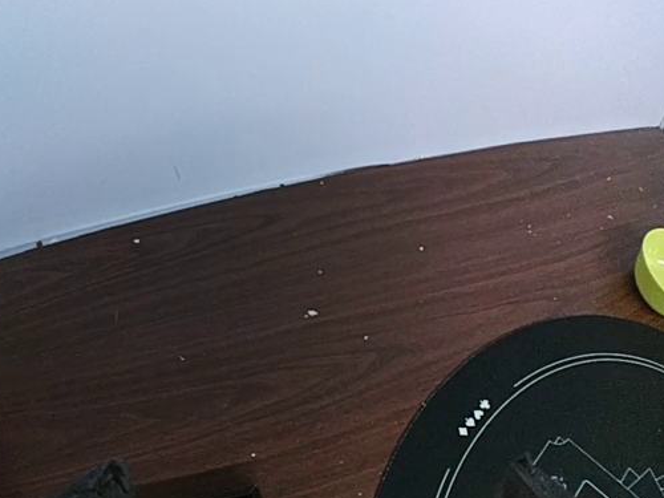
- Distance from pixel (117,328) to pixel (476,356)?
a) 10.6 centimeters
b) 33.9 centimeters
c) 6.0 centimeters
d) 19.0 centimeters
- b
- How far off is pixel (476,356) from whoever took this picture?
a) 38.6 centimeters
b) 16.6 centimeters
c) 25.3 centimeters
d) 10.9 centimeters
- a
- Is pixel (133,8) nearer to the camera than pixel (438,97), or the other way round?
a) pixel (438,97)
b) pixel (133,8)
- b
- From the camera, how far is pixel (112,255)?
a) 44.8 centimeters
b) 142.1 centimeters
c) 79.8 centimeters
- a
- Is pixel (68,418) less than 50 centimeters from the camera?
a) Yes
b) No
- a
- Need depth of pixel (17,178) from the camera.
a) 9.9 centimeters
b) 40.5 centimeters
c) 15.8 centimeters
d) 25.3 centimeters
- b
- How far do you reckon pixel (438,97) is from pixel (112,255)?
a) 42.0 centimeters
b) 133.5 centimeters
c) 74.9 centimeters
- a
